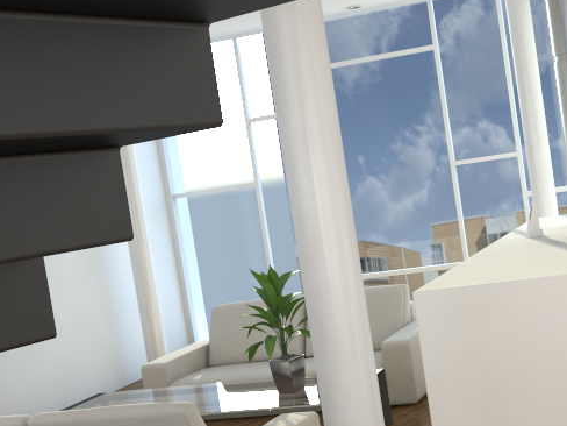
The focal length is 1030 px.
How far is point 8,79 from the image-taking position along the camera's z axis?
1.39 meters

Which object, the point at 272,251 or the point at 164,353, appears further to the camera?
the point at 272,251

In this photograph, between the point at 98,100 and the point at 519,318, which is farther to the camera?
the point at 519,318

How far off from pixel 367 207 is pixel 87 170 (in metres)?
6.06

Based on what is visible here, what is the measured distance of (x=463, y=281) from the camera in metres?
3.19

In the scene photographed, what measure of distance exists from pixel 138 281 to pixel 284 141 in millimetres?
4994

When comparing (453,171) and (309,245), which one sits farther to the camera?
(453,171)

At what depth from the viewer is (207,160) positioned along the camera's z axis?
8.23 meters

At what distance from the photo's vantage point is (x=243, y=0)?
154cm

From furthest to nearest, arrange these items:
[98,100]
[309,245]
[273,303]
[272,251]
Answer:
[272,251]
[273,303]
[309,245]
[98,100]

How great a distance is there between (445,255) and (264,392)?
10.1 feet

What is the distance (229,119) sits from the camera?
814 centimetres

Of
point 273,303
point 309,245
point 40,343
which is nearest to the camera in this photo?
point 309,245

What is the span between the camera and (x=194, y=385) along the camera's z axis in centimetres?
533

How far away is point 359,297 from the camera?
2.48 metres

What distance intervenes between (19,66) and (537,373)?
2.04m

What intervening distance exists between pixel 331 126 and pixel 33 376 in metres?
4.50

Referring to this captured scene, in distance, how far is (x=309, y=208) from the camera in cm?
245

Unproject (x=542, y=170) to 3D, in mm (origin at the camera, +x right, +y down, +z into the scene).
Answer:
(1593, -264, 6248)

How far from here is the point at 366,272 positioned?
7828 mm

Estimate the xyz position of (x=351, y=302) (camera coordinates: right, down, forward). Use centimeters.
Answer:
(16, 21, 246)

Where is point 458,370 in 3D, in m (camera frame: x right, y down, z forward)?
(0.53, 0.48, 3.08)

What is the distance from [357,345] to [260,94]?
5.71 m
